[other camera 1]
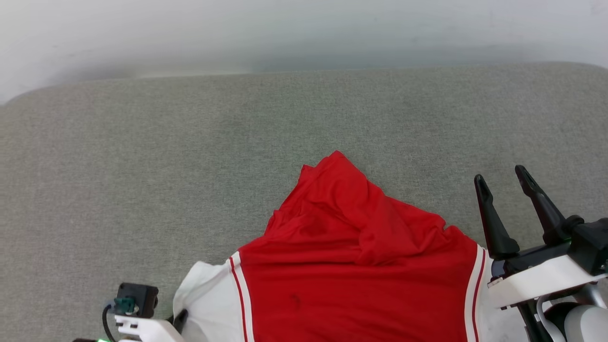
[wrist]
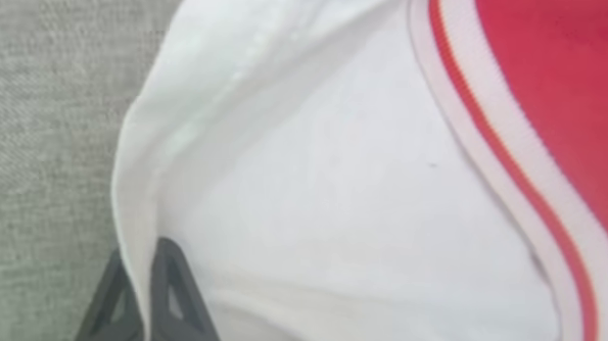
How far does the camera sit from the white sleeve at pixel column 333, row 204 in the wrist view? 11.2 centimetres
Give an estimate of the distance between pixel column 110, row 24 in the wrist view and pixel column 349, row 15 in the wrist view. 5.1 centimetres
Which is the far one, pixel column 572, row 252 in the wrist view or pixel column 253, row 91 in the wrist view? pixel column 572, row 252 in the wrist view
